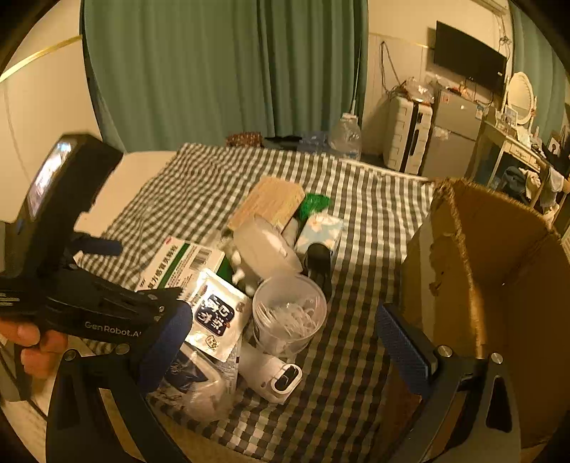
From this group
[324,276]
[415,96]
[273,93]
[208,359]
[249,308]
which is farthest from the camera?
[273,93]

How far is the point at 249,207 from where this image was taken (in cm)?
32.8

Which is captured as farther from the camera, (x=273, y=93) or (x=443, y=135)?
(x=273, y=93)

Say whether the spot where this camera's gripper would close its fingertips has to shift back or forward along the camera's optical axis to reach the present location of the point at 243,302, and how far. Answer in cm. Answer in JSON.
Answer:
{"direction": "forward", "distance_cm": 6.8}

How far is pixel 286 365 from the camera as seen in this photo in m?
0.19

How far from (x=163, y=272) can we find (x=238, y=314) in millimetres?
84

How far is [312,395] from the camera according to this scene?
0.633 feet

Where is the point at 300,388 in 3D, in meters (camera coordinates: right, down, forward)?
(0.017, 0.163, 0.199)

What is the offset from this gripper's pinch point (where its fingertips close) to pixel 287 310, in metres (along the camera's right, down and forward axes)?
(0.001, 0.026, 0.058)

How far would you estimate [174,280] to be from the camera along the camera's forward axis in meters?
0.19

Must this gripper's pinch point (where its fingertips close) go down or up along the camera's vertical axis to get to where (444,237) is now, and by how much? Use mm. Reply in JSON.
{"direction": "up", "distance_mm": 38}

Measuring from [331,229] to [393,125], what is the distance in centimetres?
138.4

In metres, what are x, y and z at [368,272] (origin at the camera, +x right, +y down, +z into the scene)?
(0.117, 0.047, 0.287)

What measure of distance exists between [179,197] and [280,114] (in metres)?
1.77

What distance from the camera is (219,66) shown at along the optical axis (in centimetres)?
113.0

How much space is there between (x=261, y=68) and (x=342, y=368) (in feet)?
6.88

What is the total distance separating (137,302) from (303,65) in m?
2.01

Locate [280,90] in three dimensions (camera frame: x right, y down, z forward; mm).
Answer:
(-34, -1314, 1638)

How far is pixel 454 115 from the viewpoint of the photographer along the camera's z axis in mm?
1005

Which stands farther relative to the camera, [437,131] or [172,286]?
[437,131]

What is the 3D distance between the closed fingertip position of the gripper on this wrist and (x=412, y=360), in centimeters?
8.1

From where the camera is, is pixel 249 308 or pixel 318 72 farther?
pixel 318 72

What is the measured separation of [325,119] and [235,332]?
1999 millimetres

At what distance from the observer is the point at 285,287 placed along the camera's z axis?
19.4 cm

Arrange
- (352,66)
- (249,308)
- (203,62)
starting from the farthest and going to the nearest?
(352,66) > (203,62) > (249,308)

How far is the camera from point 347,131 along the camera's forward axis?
4.310 ft

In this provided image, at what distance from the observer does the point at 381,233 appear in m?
0.33
